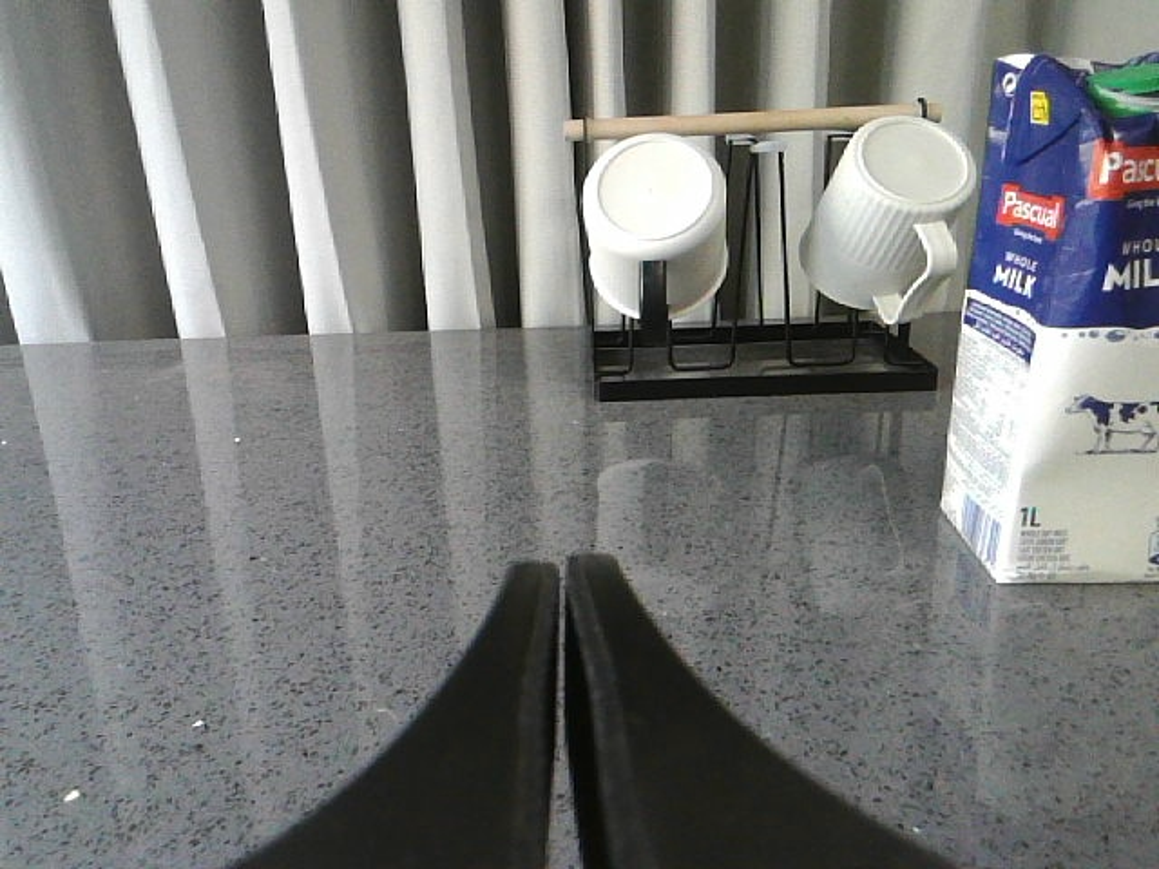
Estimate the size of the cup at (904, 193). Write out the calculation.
Real size ~ 11.6 cm
Edges: (854, 307), (936, 125)
Apparent size = sqrt((936 - 854)**2 + (307 - 125)**2) = 200 px
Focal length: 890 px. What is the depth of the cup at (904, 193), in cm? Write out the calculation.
Depth = focal length * real size / apparent size = 890 * 11.6 / 200 = 51.6 cm
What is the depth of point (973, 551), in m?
0.39
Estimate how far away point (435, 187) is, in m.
0.72
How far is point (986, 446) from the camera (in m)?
0.38
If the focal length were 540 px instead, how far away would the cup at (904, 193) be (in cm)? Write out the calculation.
Depth = focal length * real size / apparent size = 540 * 11.6 / 200 = 31.3 cm
